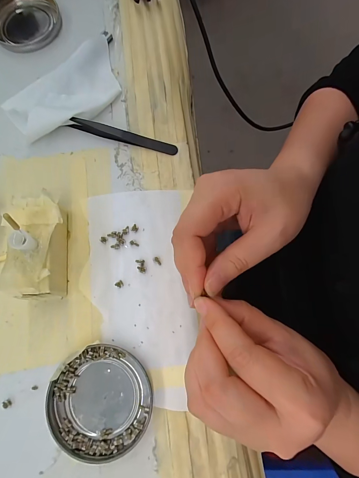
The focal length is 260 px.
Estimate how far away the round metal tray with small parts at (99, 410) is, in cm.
20.3
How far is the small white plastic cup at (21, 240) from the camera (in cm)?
19.5
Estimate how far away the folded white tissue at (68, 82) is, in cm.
26.6
